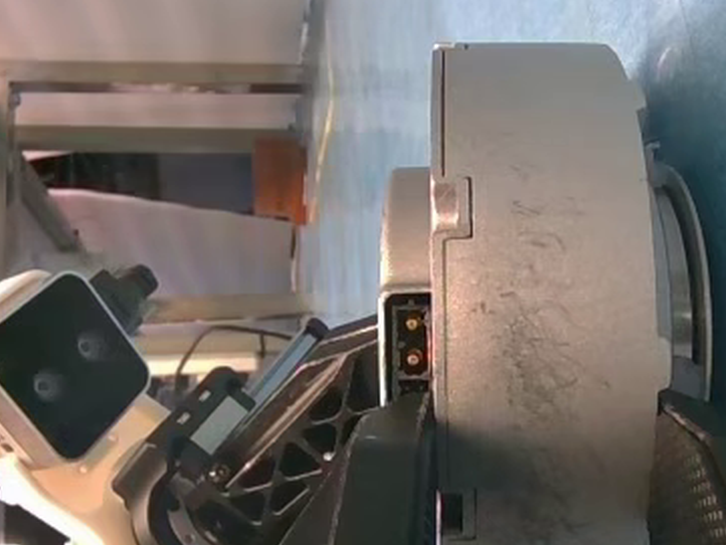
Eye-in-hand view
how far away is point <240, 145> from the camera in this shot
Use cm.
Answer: 113.0 cm
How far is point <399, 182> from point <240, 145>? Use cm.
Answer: 104.5 cm
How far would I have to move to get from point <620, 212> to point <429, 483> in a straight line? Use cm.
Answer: 3.9 cm
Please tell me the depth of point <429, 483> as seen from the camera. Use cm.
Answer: 7.6 cm
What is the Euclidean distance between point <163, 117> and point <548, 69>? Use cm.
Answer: 104.5 cm
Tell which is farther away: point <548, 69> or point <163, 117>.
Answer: Point <163, 117>
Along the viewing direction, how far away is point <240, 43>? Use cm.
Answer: 101.8 cm
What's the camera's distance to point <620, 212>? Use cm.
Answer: 9.1 cm
